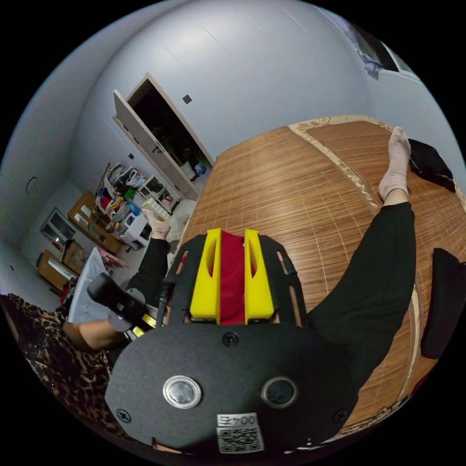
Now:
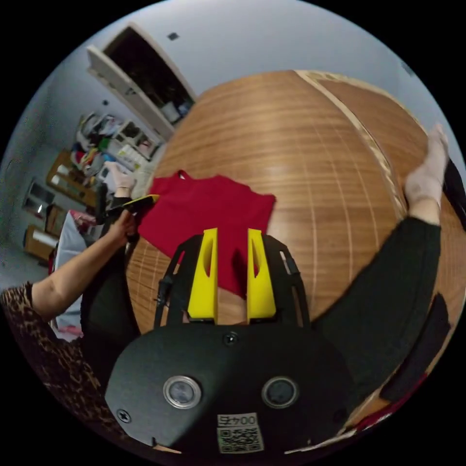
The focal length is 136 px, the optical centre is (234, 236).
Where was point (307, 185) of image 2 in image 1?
[306, 213]
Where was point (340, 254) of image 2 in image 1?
[335, 249]
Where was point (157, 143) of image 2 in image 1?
[177, 199]
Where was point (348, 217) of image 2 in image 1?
[337, 225]
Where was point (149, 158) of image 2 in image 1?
[171, 212]
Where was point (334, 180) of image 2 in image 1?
[323, 206]
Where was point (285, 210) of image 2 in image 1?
[295, 231]
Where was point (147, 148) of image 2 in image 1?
[169, 203]
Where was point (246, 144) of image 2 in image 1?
[261, 195]
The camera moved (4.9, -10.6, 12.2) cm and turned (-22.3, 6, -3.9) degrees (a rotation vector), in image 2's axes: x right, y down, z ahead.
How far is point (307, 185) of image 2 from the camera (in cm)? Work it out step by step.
In image 1: (306, 213)
Lens distortion: too large to triangulate
Estimated depth ≈ 26.2 cm
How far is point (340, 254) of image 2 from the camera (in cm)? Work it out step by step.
In image 1: (335, 249)
Lens distortion: too large to triangulate
Estimated depth ≈ 20.4 cm
